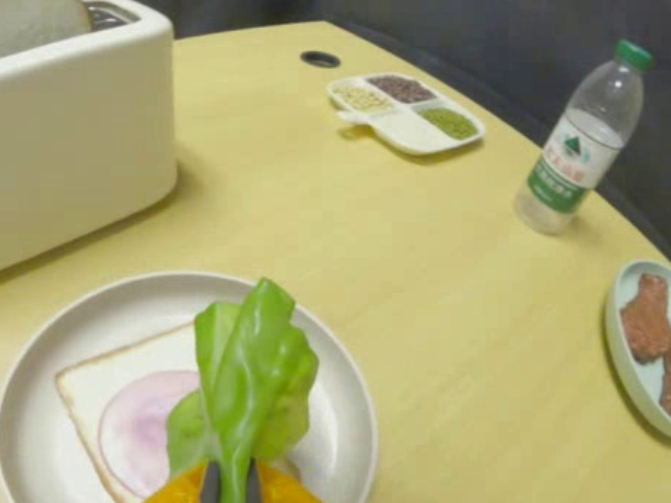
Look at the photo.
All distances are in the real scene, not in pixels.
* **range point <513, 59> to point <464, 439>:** 60.9 centimetres.
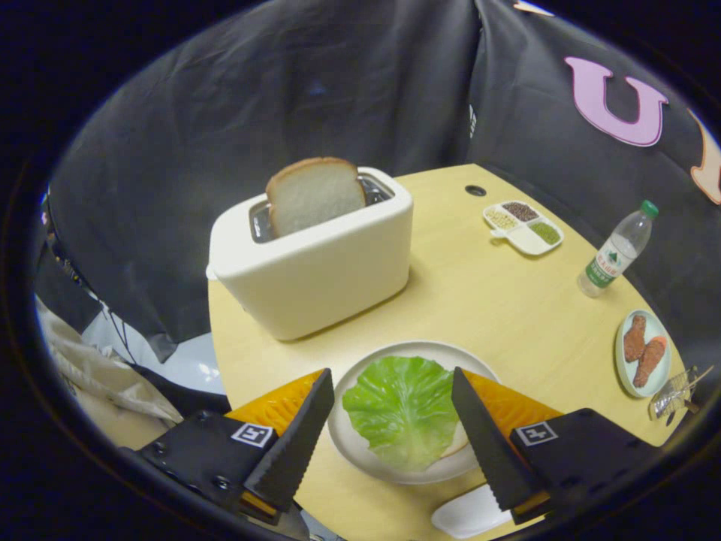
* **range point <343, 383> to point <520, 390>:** 22.2 centimetres.
